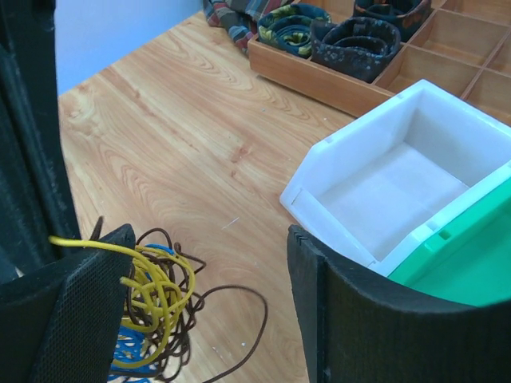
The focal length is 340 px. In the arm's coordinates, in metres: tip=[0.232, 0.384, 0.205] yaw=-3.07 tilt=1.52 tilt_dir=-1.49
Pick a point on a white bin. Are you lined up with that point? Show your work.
White bin: at (401, 171)
Spot straight below the gripper: (252, 342)
Offset right in the image ≈ 0.170 m
Offset up in the image ≈ 0.167 m
Image right, in the arm's axes = (cos(yaw), sin(yaw)) = (cos(-3.07), sin(-3.07)) = (-0.997, -0.072)
Image up, in the arm's axes = (-sin(yaw), cos(yaw)) = (0.072, -0.997)
Move = offset right × image right + offset up × image up = 0.170 × (-0.997, -0.072) + 0.167 × (0.072, -0.997) = (-0.157, -0.179) m
Target = tip + move = (0.232, 0.384) + (-0.157, -0.179) = (0.075, 0.205) m
Distance to move = √((-0.157)² + (-0.179)²) = 0.238 m
Lined up (within 0.02 m)? 0.238 ≥ 0.02, so no
